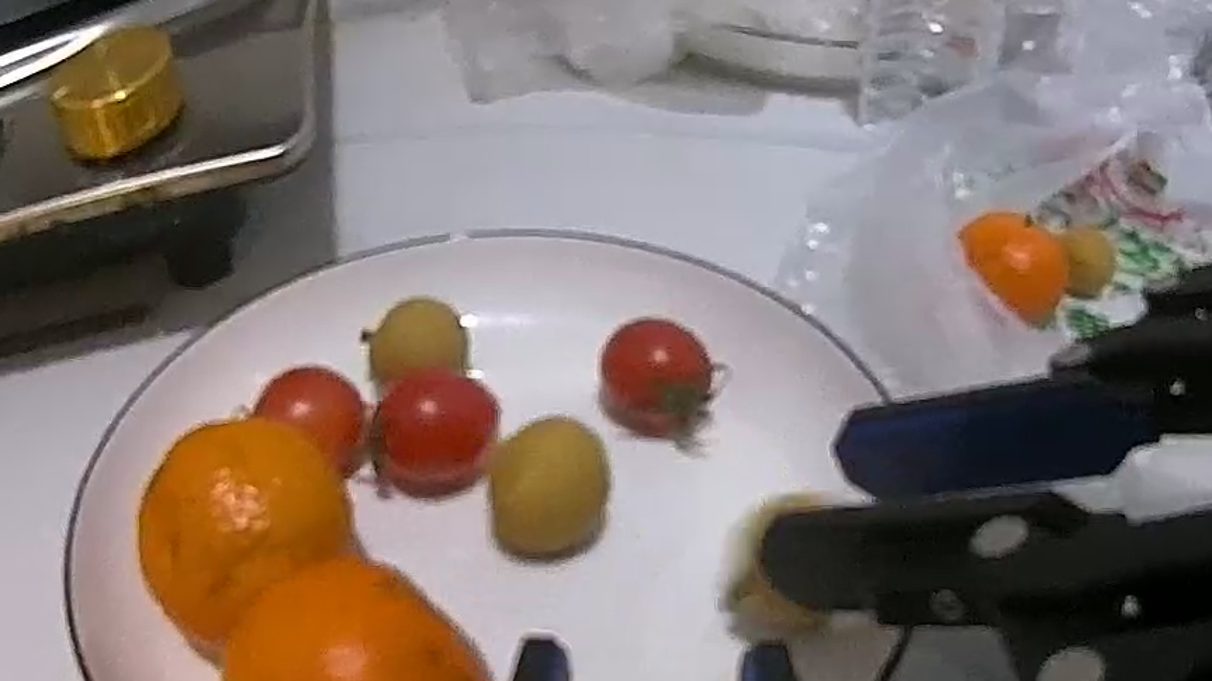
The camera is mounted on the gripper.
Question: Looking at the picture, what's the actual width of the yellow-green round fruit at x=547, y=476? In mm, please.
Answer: around 25 mm

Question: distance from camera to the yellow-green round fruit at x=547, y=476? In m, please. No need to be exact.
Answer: around 0.17 m

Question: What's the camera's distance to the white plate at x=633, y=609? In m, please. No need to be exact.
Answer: around 0.17 m

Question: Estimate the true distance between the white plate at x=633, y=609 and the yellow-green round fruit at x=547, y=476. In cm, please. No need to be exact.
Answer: around 3 cm

